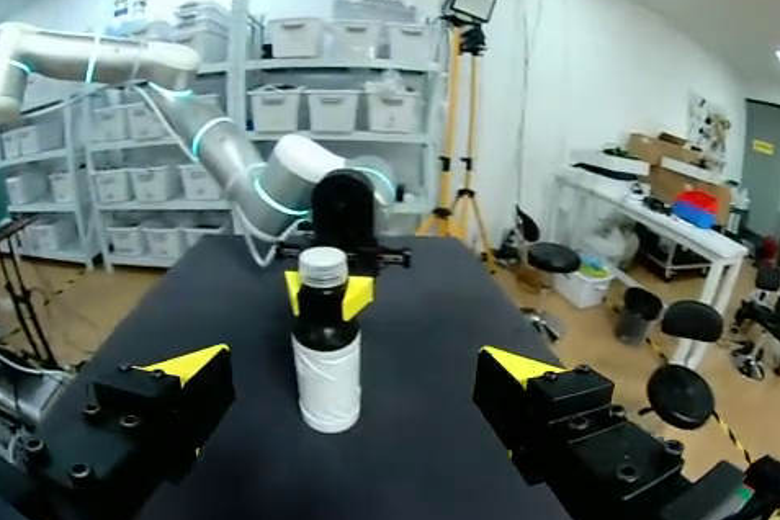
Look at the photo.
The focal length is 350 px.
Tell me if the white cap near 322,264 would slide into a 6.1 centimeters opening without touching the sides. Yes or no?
Yes.

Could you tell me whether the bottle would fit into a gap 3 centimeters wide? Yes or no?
No.

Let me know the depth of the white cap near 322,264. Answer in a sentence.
It's 27.6 centimeters away.

